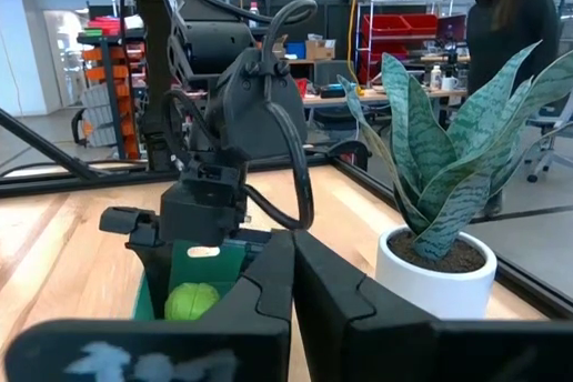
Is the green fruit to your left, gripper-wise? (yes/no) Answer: Yes.
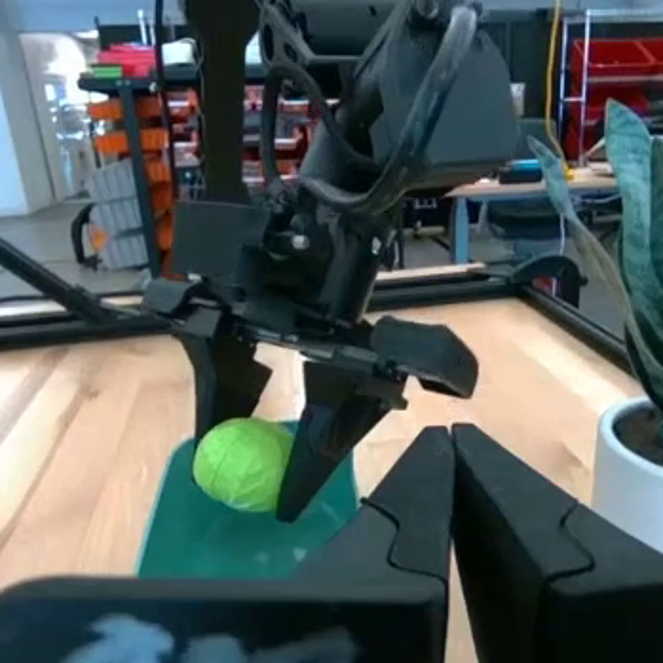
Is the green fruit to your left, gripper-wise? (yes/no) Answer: Yes.
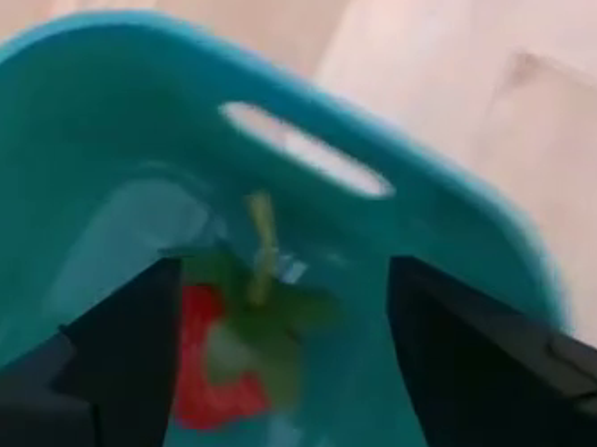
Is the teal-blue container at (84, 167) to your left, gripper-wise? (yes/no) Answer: Yes.
